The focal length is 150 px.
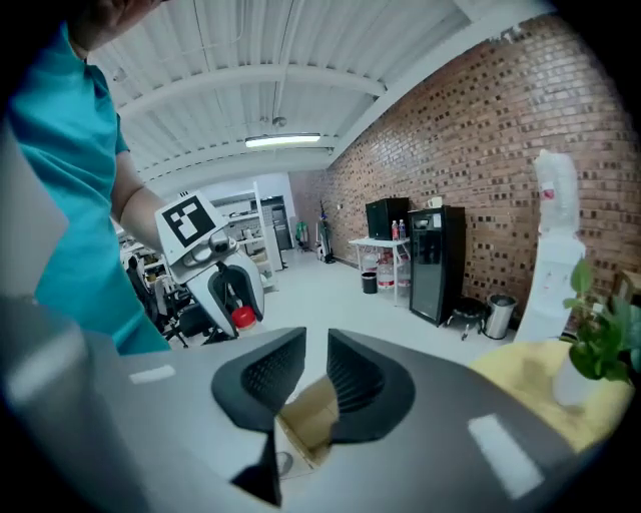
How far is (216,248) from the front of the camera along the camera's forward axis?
0.18m

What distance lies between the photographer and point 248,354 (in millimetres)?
63

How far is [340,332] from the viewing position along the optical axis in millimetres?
96

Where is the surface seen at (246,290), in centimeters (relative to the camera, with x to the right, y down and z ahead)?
(-10.6, 5.3, 20.3)

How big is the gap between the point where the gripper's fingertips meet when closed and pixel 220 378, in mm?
72

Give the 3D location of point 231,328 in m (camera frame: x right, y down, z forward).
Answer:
(-0.107, 0.091, 0.157)

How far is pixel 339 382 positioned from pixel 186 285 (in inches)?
7.66

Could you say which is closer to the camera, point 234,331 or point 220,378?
point 220,378

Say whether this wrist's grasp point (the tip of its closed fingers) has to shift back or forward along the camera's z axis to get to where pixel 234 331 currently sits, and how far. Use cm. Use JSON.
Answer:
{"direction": "forward", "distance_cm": 5.3}

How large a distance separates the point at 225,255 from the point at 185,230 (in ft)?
0.21

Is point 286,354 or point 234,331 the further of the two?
point 234,331

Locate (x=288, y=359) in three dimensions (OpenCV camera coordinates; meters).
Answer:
(-0.019, 0.066, 0.081)

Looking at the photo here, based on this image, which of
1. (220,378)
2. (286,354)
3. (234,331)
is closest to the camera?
(220,378)

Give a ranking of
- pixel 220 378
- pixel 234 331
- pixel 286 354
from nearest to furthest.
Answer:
1. pixel 220 378
2. pixel 286 354
3. pixel 234 331

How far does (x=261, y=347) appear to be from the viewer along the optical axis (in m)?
0.07

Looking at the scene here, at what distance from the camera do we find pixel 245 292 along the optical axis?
0.674 ft

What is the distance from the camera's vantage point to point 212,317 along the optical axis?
0.15 m

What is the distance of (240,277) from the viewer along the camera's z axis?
0.671 ft

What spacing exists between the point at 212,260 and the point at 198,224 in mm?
50

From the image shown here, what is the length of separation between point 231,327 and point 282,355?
12.3cm

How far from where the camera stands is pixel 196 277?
15.9 centimetres

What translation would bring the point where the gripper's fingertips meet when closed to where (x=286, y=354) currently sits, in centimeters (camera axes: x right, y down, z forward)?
(-1.3, 0.8, -2.7)

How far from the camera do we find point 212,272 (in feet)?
0.57

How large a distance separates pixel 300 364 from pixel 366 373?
0.05 m

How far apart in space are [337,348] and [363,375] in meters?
0.03
